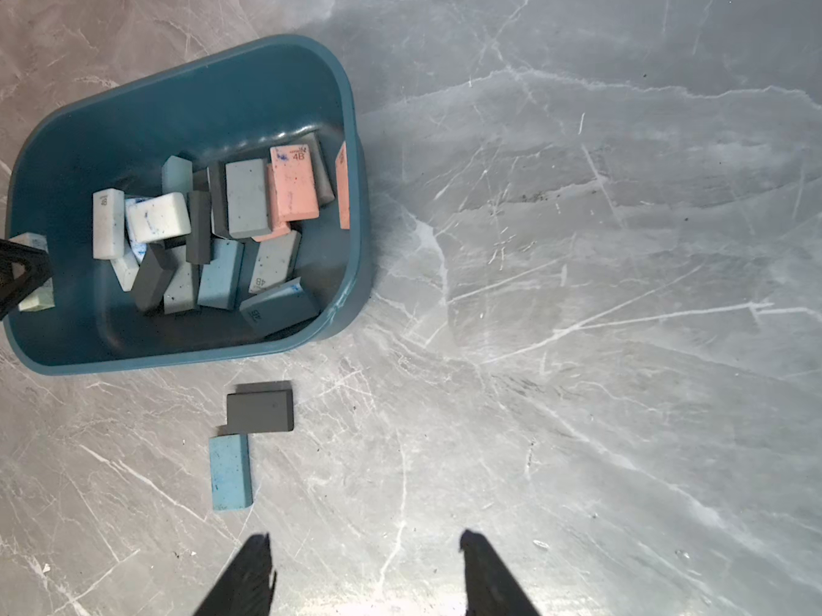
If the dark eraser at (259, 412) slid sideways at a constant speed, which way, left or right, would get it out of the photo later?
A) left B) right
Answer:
B)
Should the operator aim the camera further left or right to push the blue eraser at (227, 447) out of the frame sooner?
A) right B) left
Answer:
A)
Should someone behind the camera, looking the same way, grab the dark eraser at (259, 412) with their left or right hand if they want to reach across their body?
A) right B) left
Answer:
A)
